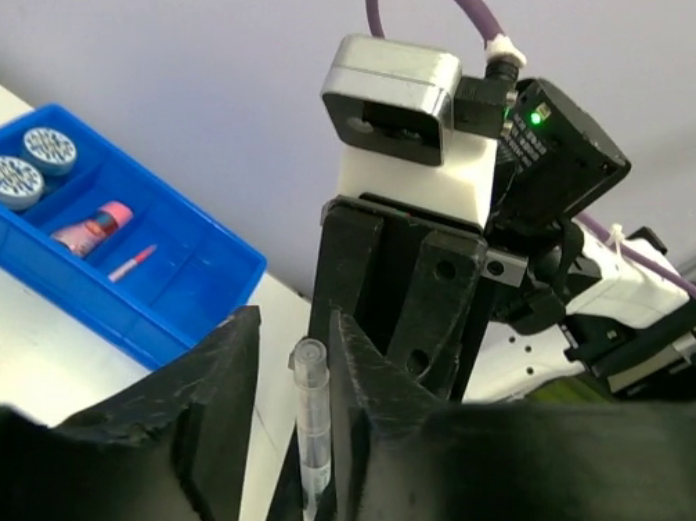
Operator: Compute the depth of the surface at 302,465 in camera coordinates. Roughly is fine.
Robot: 194mm
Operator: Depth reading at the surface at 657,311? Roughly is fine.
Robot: 466mm
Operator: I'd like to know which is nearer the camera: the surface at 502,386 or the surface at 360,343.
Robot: The surface at 360,343
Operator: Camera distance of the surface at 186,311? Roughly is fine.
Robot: 700mm
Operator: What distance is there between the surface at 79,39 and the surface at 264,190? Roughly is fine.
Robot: 334mm
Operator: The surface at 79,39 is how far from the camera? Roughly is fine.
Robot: 735mm
